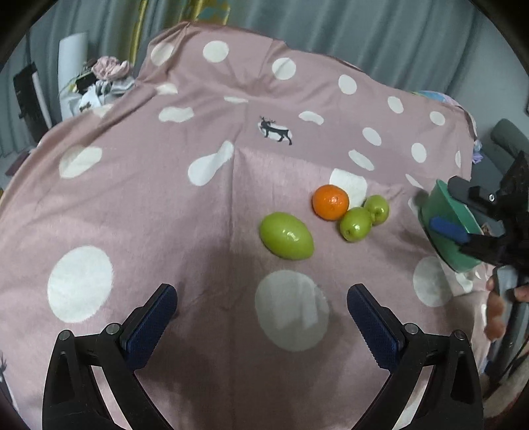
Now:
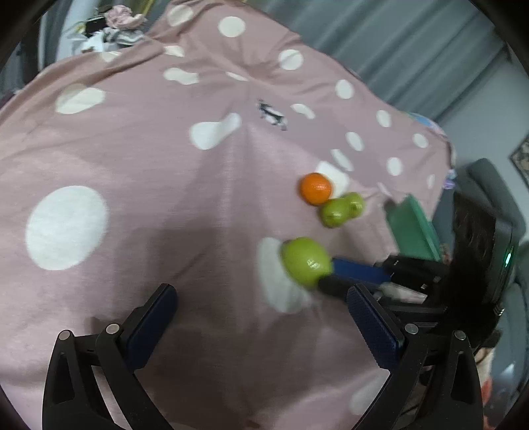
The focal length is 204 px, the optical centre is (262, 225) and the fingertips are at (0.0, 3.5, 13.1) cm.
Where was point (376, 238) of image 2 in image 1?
[408, 240]
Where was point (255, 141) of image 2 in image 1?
[253, 166]
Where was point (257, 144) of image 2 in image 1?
[256, 169]
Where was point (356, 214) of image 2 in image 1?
[382, 219]
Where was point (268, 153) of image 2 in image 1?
[270, 176]
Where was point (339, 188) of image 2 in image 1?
[357, 194]
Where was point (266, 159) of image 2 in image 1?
[269, 183]
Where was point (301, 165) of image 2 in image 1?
[310, 180]
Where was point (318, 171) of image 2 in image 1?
[329, 182]
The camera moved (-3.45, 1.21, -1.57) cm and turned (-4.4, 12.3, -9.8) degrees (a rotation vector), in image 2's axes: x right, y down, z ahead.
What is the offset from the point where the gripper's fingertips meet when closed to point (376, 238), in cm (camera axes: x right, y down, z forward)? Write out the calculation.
Same point in image 1: (408, 240)
Lens distortion: too large to triangulate
Depth: about 29.0 cm
Right of the camera: about 18.2 cm
Down from the camera: about 2.1 cm
Offset = (right, down, depth) - fingertips = (18.2, 2.1, 29.0) - (0.0, 3.5, 13.1) = (18.2, -1.4, 15.9) cm
If I closed now, would that point be between the fingertips? no
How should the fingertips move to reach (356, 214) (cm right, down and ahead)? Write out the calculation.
Same point in image 1: (382, 219)
Lens distortion: too large to triangulate
Depth: about 28.0 cm
Right of the camera: about 14.0 cm
Down from the camera: about -1.7 cm
Offset = (right, down, depth) - fingertips = (14.0, -1.7, 28.0) - (0.0, 3.5, 13.1) = (14.0, -5.2, 14.9) cm
If I closed now, would that point be between the fingertips? no
